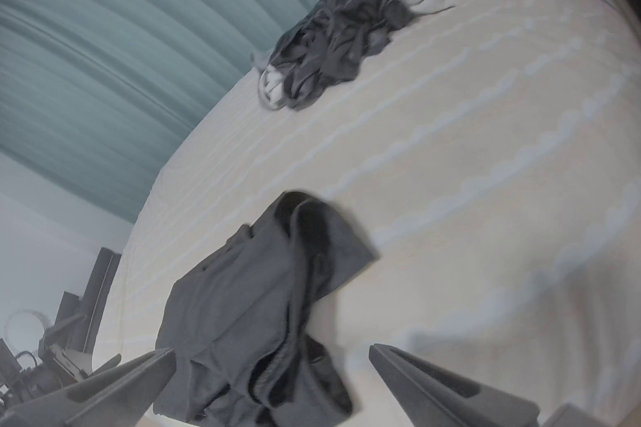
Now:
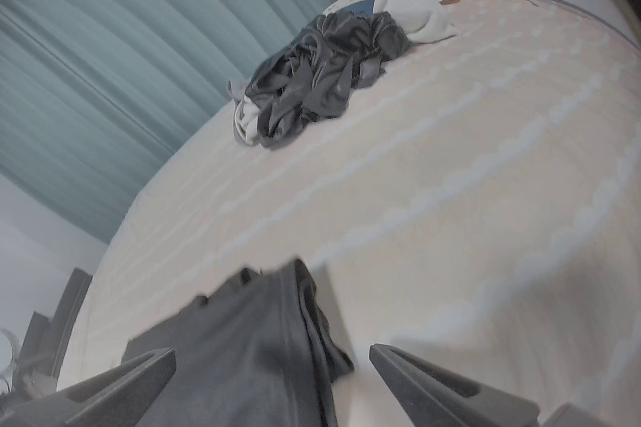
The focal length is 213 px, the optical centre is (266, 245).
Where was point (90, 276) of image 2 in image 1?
[117, 253]
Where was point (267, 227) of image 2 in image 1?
[298, 168]
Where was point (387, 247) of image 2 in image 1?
[393, 166]
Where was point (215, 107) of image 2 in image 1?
[232, 80]
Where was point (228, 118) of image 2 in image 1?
[251, 87]
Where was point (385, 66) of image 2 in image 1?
[392, 35]
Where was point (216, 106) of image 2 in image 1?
[233, 79]
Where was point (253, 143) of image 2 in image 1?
[278, 106]
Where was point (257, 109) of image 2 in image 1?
[281, 76]
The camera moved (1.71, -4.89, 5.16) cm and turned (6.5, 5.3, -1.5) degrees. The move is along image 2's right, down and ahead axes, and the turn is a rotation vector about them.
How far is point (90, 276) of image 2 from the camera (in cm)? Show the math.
Same point in image 1: (117, 253)
Lens distortion: too large to triangulate
Estimated depth ≈ 196.9 cm
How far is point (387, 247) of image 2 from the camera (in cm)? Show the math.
Same point in image 1: (393, 166)
Lens distortion: too large to triangulate
Estimated depth ≈ 13.2 cm
